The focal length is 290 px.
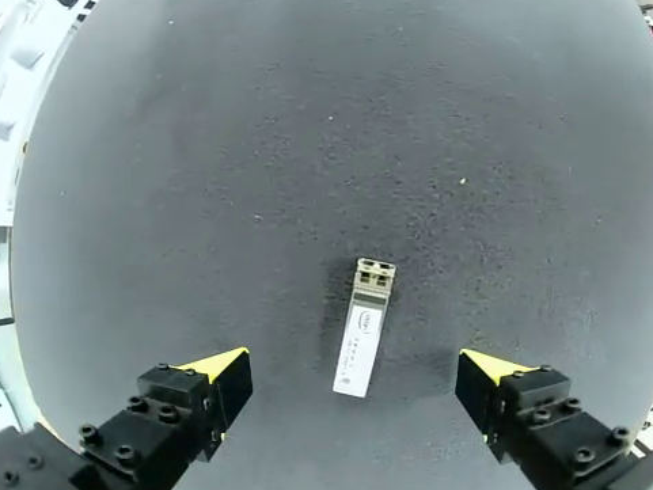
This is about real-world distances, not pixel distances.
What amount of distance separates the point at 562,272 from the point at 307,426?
138 mm

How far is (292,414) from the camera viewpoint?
0.117 m

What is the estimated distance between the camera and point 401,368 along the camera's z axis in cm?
10.8

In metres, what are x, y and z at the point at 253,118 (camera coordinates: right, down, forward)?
(-0.036, -0.060, 0.123)

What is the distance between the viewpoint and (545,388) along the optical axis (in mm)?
54

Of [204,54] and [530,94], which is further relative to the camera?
[204,54]

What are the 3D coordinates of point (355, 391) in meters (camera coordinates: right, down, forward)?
(0.011, 0.060, 0.106)

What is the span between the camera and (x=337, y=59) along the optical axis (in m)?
0.117

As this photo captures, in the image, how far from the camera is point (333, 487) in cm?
11.2

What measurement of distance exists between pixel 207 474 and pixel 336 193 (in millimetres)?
187

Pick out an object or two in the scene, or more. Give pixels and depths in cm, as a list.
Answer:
- optical module (365,329): 10.4 cm
- table (448,80): 10.7 cm

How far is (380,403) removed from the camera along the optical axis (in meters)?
0.109

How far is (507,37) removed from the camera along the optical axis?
0.100 m

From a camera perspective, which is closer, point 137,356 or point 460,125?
point 460,125

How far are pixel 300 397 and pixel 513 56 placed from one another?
0.199 m

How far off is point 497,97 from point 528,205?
0.174 ft

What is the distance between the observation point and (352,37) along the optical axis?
11.6cm
